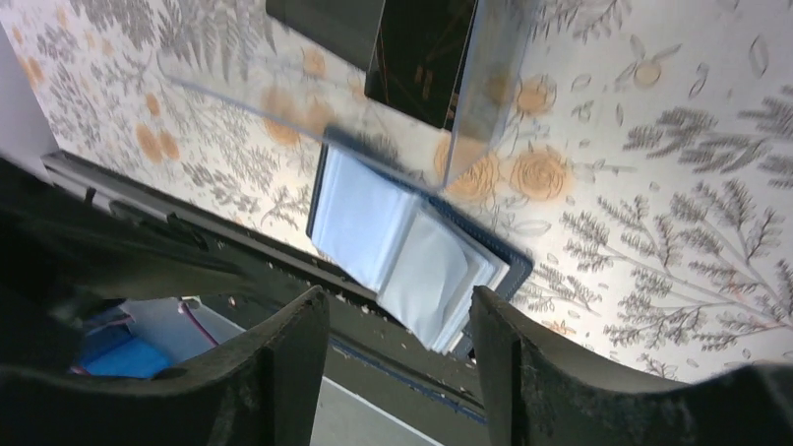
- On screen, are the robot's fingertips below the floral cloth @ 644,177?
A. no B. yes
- B
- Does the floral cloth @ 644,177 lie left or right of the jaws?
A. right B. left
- A
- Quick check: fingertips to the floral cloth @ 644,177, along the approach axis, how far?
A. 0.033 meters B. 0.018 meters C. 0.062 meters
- C
